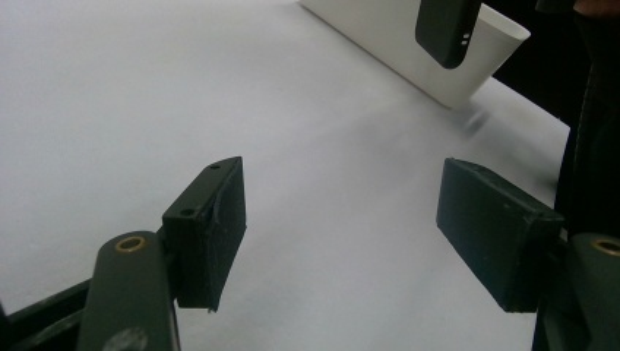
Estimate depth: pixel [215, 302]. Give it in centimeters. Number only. 7.8
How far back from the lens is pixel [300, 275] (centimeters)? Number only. 16.8
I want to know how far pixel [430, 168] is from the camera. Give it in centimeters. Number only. 27.9
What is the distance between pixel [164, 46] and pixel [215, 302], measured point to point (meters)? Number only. 0.251
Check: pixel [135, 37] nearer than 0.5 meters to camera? Yes
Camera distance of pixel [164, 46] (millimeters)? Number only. 263
